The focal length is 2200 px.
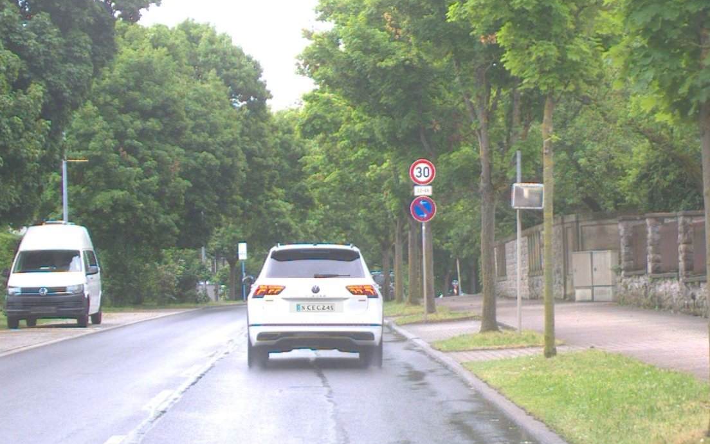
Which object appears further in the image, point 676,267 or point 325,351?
point 676,267

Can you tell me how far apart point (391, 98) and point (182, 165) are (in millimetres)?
26803

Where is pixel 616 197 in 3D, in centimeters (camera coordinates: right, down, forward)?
(766, -70, 6445)

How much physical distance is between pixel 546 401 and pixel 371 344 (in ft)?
28.1

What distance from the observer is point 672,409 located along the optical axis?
17.5 meters

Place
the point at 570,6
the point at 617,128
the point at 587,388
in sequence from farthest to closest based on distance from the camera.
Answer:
1. the point at 617,128
2. the point at 570,6
3. the point at 587,388

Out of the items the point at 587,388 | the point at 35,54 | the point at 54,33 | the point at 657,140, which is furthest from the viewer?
the point at 657,140

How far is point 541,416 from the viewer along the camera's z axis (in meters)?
19.0

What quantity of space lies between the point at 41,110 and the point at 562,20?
68.3ft

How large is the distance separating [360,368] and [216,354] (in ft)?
11.7

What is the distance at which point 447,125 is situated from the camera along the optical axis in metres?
53.9

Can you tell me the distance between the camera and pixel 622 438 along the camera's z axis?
15596 millimetres

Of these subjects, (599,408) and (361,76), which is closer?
(599,408)

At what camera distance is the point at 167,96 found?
79.7m

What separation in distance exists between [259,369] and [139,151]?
170 feet

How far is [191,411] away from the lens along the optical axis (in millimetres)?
19680

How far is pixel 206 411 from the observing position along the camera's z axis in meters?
19.7

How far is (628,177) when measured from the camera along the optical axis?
6104 cm

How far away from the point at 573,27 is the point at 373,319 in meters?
4.70

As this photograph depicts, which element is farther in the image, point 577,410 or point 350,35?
point 350,35

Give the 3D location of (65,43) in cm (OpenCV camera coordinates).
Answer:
(-680, -417, 5203)

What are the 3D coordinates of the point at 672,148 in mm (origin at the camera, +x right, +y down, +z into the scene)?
(8084, -1867, 56095)

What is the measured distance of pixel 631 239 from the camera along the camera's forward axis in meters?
61.9
